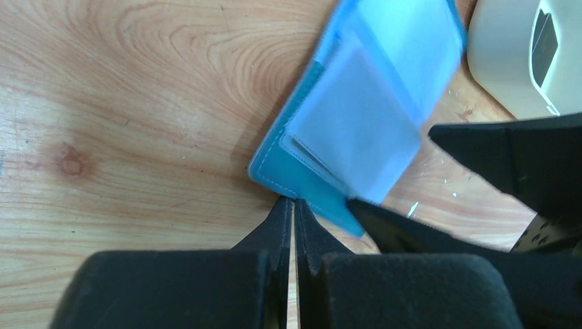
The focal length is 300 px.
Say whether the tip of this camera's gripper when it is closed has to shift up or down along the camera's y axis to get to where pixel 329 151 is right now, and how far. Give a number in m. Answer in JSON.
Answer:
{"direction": "up", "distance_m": 0.027}

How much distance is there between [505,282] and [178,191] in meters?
0.116

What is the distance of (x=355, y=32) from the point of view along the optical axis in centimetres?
14.4

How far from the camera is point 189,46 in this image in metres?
0.108

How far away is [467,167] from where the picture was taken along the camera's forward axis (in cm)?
19.2

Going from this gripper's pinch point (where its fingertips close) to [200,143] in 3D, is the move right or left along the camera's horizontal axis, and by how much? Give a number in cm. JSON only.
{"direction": "left", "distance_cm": 3.8}

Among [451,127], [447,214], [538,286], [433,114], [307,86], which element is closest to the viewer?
[538,286]

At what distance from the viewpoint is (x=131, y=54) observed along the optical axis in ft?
0.321

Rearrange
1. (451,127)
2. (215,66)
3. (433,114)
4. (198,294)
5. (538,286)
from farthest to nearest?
(433,114) > (451,127) > (215,66) > (538,286) > (198,294)

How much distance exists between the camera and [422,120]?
196mm

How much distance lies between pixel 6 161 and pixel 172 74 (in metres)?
0.055

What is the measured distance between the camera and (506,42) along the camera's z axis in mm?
186

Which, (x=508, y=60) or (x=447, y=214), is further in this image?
(x=447, y=214)

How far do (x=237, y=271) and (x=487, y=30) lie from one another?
0.232 metres

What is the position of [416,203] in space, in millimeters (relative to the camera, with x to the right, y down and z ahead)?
(93, 28, 228)

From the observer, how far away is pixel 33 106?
8.7cm

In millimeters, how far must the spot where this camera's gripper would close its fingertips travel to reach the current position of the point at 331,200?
23

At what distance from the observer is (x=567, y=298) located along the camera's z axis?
73 mm

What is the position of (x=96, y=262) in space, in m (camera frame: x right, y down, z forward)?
(-0.023, 0.011, 0.034)

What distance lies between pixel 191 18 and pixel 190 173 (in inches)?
2.29

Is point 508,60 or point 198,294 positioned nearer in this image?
point 198,294

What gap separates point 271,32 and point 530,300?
0.126 metres

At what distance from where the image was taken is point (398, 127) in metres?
0.177

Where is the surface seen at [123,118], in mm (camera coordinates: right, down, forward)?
(-59, -17, 101)

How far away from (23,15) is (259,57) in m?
0.074

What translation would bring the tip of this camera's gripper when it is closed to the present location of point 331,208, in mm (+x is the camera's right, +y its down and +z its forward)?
(20, 4, 14)

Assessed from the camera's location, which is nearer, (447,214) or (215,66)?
(215,66)
